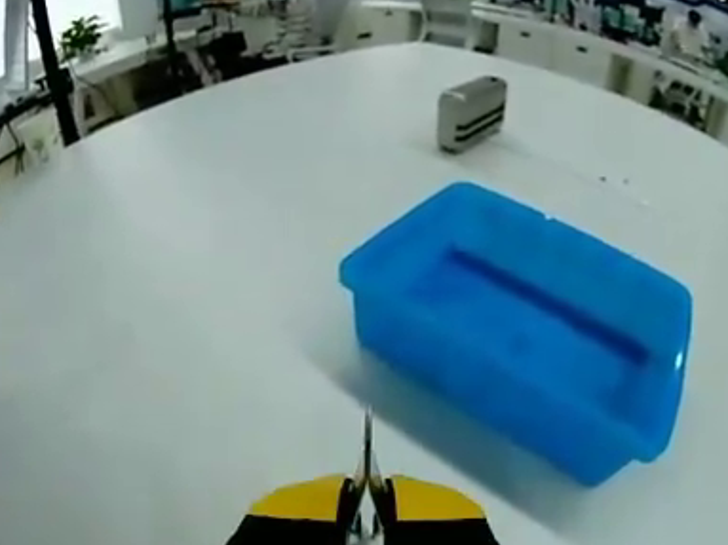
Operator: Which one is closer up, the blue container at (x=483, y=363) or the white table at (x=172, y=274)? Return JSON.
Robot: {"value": "blue container"}
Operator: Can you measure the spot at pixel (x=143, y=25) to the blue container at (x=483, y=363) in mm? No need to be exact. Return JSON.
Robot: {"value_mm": 4610}
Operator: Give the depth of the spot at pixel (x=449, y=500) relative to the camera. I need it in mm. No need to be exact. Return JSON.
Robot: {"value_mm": 84}
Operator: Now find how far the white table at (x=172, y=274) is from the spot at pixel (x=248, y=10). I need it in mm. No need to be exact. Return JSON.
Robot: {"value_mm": 2150}
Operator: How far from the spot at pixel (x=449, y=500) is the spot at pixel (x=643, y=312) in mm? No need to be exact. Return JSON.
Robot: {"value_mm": 187}
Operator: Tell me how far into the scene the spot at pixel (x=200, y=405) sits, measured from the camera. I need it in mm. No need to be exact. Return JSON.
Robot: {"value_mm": 190}
